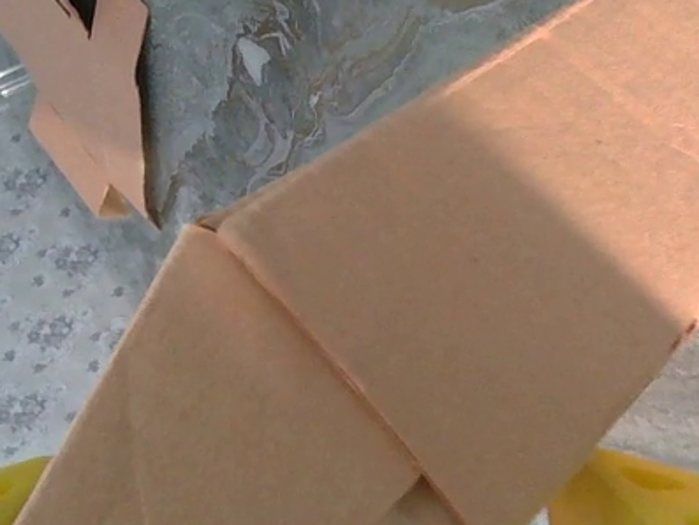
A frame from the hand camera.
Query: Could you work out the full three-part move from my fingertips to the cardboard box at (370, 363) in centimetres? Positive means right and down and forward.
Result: [0.5, -2.9, -1.2]
